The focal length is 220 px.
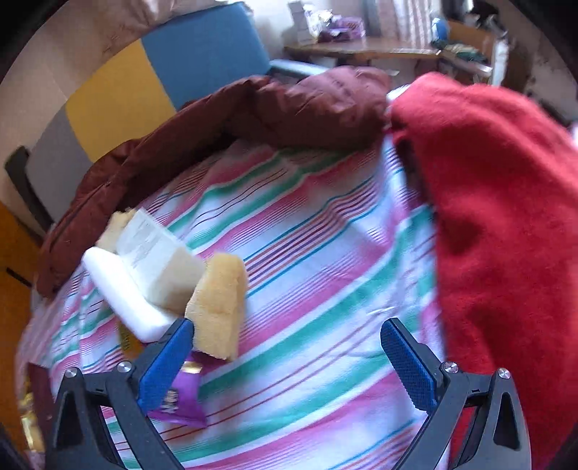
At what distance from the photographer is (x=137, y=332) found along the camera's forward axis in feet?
0.387

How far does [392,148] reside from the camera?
0.203 meters

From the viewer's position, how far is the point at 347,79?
0.698 ft

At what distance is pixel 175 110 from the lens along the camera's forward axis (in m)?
0.580

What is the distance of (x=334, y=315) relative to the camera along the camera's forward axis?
154 mm

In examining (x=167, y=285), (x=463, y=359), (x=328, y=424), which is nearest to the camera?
(x=463, y=359)

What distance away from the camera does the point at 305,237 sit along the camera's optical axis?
19.2 centimetres

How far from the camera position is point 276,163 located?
0.247 meters

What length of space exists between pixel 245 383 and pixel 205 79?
82.9 cm

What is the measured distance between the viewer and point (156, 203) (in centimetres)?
27.3

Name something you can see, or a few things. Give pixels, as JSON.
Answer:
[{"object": "red blanket", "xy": [498, 224]}]

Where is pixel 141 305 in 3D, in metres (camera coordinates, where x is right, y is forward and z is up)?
(-0.102, 0.126, -0.036)

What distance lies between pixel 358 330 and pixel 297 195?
139 mm

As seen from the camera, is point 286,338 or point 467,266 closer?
point 467,266

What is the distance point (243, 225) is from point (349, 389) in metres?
0.172

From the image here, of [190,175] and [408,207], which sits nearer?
[408,207]

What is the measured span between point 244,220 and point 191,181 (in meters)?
0.122

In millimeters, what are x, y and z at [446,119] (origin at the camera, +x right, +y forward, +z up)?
(126, 118, 106)
